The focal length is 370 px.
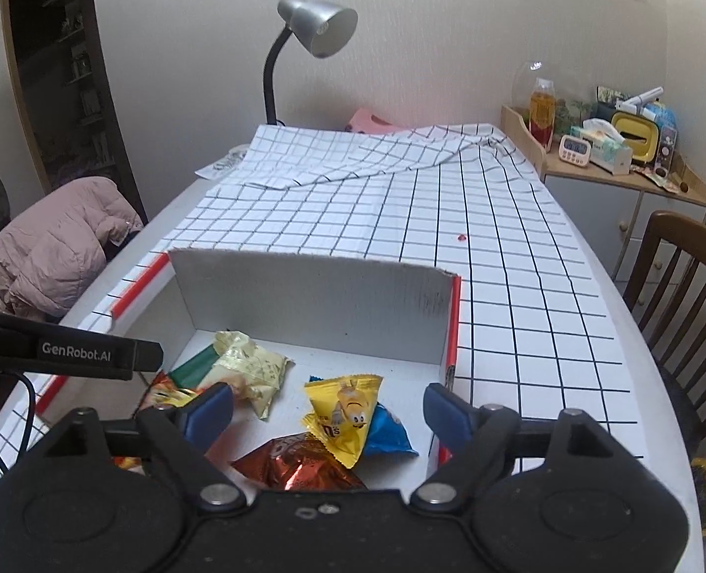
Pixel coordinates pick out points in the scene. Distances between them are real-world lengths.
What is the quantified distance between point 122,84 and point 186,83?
26.6 cm

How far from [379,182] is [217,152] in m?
0.66

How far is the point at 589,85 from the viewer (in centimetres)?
79.5

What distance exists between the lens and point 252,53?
2.871 ft

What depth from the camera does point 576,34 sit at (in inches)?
28.12

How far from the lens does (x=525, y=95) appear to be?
2.615 feet

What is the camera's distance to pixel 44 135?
2139mm

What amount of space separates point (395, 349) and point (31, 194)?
222.1 centimetres

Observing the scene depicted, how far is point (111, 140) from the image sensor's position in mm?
2223

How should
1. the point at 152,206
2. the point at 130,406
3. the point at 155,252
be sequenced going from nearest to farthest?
the point at 130,406
the point at 155,252
the point at 152,206

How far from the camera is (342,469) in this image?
8.45 inches

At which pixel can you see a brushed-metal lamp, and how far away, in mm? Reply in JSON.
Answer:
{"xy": [318, 26], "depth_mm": 599}

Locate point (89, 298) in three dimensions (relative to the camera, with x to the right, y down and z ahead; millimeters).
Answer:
(-400, 14, 455)

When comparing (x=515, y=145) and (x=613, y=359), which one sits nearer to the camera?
(x=613, y=359)

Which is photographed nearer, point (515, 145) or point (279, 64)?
point (515, 145)

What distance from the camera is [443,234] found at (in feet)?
1.74

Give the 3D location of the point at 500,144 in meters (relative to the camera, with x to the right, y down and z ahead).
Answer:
(0.342, -0.328, 0.757)

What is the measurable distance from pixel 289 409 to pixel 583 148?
829 mm
